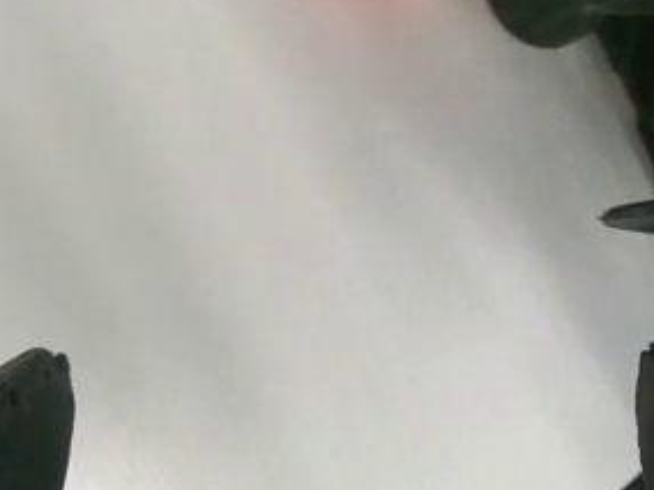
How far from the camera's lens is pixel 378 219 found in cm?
48.9

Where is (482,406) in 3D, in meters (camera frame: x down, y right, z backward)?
(0.080, 0.077, -0.491)

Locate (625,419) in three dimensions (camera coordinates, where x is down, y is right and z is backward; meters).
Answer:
(0.095, 0.162, -0.534)

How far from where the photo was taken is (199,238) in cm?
44.0

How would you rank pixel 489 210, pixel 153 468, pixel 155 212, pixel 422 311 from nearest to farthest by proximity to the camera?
pixel 153 468 → pixel 155 212 → pixel 422 311 → pixel 489 210

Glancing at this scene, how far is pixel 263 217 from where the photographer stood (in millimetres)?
458

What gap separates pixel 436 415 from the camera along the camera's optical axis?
0.476 metres

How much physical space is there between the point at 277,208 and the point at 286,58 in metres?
0.078

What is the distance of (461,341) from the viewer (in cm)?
49.4

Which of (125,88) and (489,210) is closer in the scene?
(125,88)

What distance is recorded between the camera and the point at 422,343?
0.483 metres

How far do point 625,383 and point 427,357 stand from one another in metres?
0.131

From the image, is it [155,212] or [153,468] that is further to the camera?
[155,212]

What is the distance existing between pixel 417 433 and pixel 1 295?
19.9 centimetres

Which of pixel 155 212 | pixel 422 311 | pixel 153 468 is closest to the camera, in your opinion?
pixel 153 468

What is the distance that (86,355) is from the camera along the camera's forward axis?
0.403 metres

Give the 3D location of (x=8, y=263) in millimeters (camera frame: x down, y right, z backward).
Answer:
(7, -125, -397)

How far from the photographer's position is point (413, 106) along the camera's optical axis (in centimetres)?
51.6

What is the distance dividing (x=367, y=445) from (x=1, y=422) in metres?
0.347

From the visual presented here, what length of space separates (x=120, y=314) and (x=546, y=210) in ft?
0.813

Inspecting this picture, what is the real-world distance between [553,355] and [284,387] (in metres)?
0.160

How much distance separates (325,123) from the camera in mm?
488

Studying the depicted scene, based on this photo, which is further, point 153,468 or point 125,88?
point 125,88
